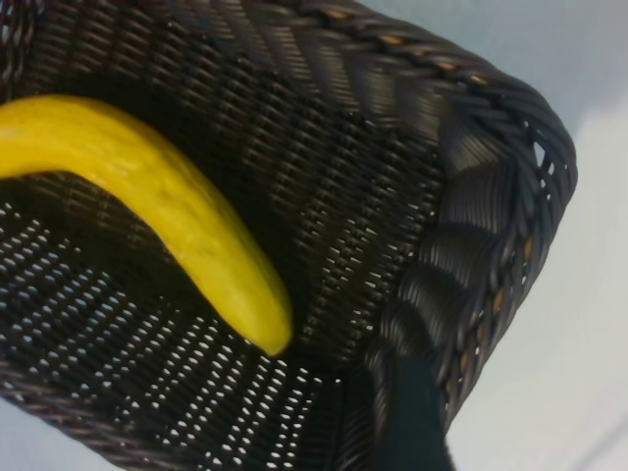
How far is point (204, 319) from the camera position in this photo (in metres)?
0.28

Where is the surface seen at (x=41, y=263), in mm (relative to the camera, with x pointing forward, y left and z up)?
(275, 149, -21)

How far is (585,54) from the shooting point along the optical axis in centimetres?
24.9

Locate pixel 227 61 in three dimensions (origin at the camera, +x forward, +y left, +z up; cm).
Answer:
(27.1, 4.8, 8.7)

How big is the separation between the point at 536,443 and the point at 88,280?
25.1 centimetres

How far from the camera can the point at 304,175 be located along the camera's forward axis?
0.27 metres

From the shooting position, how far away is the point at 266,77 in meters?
0.27

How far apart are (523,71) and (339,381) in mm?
187

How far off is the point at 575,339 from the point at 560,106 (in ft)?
0.38

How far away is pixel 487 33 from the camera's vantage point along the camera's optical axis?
0.26 metres

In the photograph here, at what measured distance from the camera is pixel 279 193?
27.5cm

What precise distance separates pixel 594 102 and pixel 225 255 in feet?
0.64

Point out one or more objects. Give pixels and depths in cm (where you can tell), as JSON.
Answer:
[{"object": "banana", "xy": [168, 210], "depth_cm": 24.6}, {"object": "basket", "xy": [471, 196]}]

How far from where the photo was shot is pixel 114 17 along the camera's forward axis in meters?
0.28

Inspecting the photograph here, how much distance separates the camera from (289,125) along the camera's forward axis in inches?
10.65
